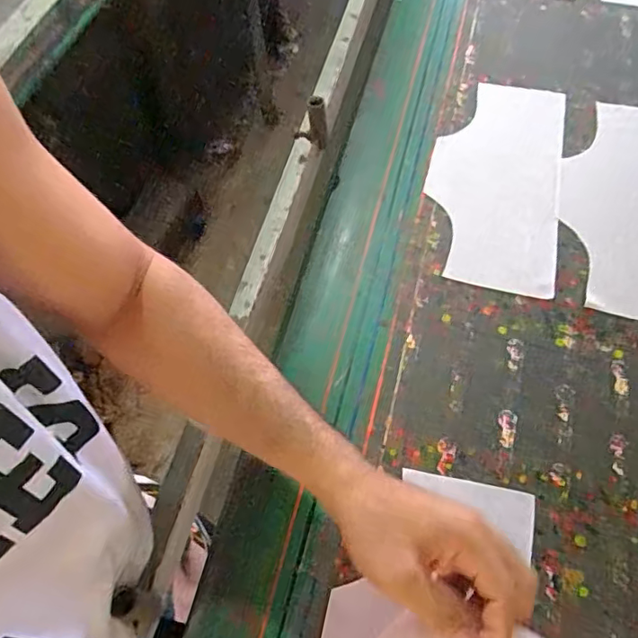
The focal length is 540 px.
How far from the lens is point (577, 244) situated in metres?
0.574

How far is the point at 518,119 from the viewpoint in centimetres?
67.0

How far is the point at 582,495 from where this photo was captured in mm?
457

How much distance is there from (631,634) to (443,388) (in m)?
0.243

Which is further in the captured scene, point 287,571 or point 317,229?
point 317,229

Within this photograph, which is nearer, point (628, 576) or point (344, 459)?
point (344, 459)

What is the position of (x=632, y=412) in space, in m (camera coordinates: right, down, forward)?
(0.295, 0.089, 0.491)

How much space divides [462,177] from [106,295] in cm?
43.1

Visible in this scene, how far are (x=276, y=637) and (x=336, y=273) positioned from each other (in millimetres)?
340

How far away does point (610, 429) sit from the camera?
1.587ft

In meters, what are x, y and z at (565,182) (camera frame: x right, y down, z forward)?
(0.290, -0.160, 0.623)

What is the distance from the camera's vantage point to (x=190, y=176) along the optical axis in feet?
5.370

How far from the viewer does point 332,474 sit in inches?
14.24

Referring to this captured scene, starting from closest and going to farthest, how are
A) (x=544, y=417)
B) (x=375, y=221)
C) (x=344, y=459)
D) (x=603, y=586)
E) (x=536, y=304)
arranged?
1. (x=344, y=459)
2. (x=603, y=586)
3. (x=544, y=417)
4. (x=536, y=304)
5. (x=375, y=221)

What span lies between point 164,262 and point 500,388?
323 millimetres

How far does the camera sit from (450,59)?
720 millimetres

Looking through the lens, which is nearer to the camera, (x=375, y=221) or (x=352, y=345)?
(x=352, y=345)

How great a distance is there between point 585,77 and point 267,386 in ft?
2.080

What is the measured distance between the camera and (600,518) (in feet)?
1.469

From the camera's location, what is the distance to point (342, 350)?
53.3 centimetres

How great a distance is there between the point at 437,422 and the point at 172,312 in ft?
0.844

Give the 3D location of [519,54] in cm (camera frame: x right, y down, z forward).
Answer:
(27.5, -36.1, 73.1)

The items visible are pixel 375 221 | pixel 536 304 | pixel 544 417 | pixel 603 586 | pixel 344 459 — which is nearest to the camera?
pixel 344 459
